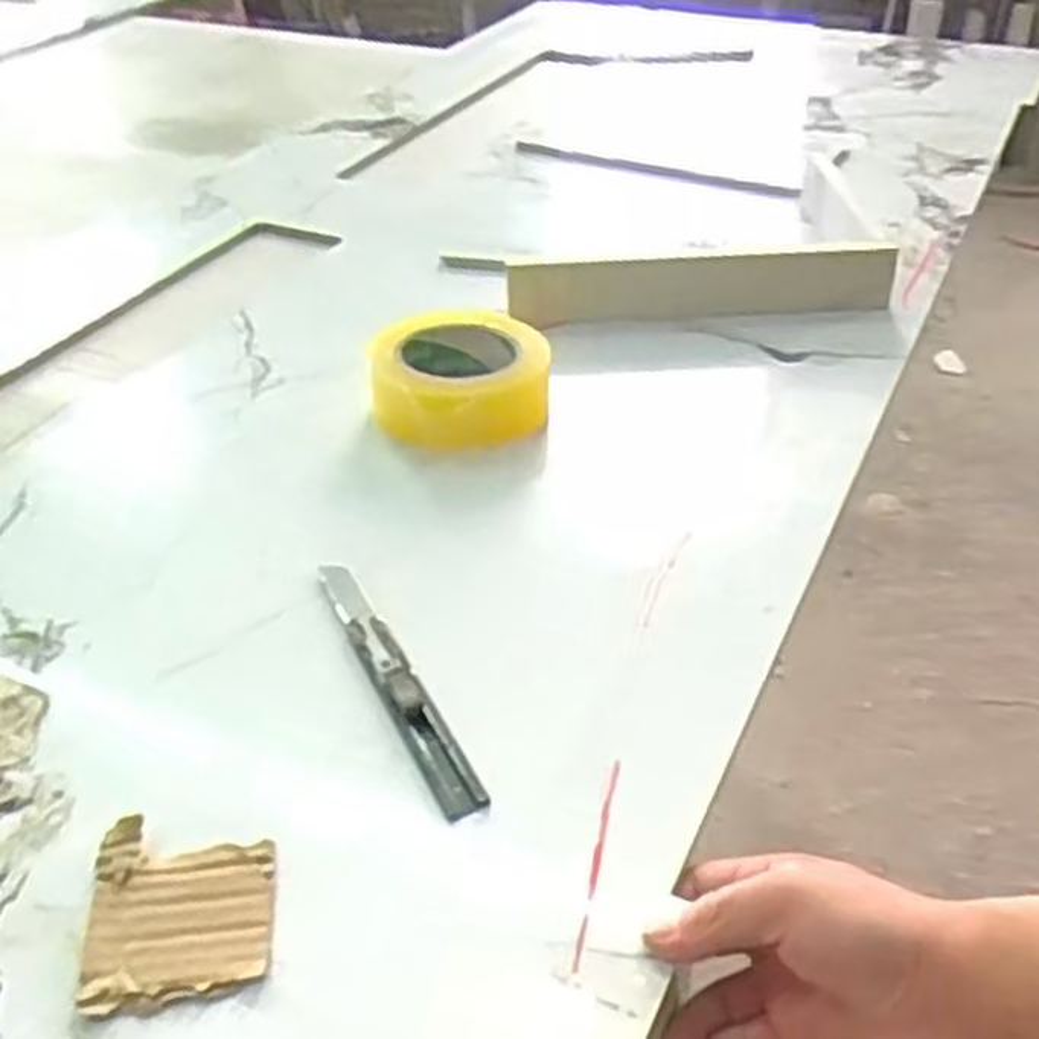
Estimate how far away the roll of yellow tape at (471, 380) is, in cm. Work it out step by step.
Edge pixels: (369, 377), (550, 377)
Real size parallel to the image plane ≈ 12.1 cm
Size in pixels = 550 − 369 = 181 px
Focal length ≈ 1110 px
Depth = focal length × real size ÷ size in pixels = 1110 × 12.1 ÷ 181 = 74.2 cm
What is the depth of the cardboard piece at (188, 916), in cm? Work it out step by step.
Edge pixels: (140, 814), (140, 1013)
Real size parallel to the image plane ≈ 8.2 cm
Size in pixels = 1013 − 814 = 199 px
Depth = focal length × real size ÷ size in pixels = 1110 × 8.2 ÷ 199 = 45.7 cm
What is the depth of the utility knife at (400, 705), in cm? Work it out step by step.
Edge pixels: (328, 565), (471, 815)
Real size parallel to the image plane ≈ 14.5 cm
Size in pixels = √((471 − 328)² + (815 − 565)²) = 288 px
Depth = focal length × real size ÷ size in pixels = 1110 × 14.5 ÷ 288 = 55.9 cm
